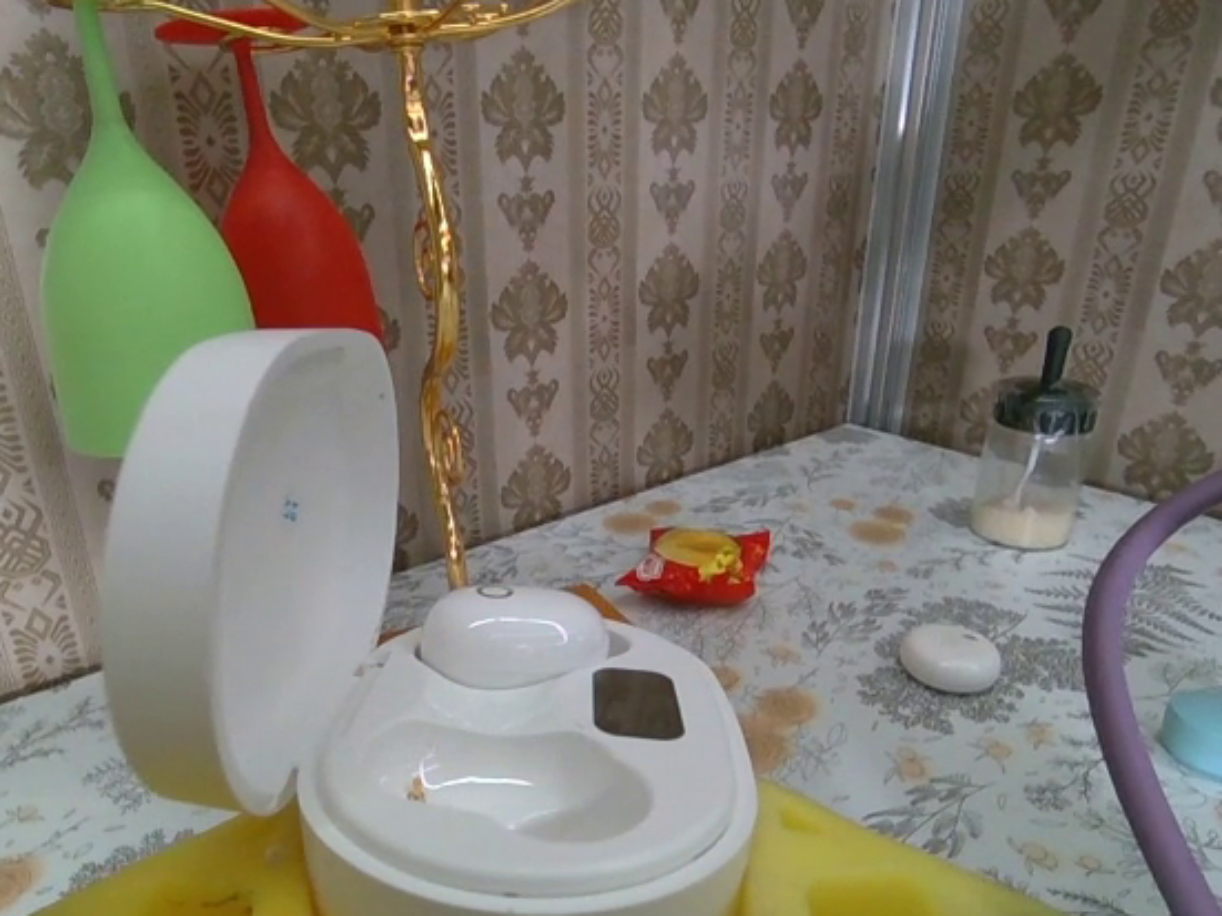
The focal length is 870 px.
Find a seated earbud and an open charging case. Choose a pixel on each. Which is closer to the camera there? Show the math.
Seated earbud: at (513, 635), depth ≈ 8.9 cm
Open charging case: at (535, 874), depth ≈ 5.8 cm
Depths: 5.8 < 8.9
Closer: open charging case
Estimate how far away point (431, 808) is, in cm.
6.5
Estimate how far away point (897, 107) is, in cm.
78.2
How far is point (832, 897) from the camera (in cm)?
6.9
